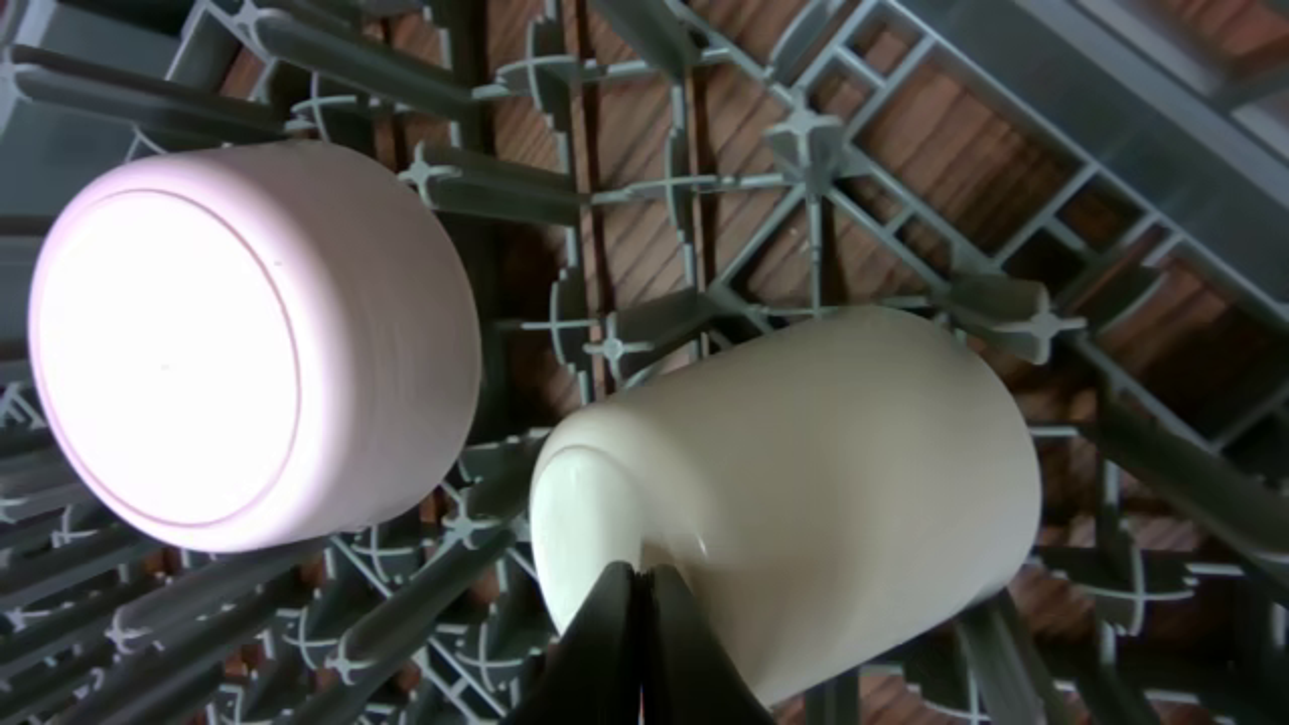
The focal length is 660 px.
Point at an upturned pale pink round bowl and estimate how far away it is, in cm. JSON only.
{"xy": [242, 345], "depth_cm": 14.4}
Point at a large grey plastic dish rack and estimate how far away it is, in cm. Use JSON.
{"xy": [806, 139], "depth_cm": 10.9}
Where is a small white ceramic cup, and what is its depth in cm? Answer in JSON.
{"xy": [806, 502], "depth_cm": 10.7}
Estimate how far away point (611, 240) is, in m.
0.22
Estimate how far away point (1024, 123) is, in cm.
17.5
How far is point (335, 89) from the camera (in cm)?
20.3
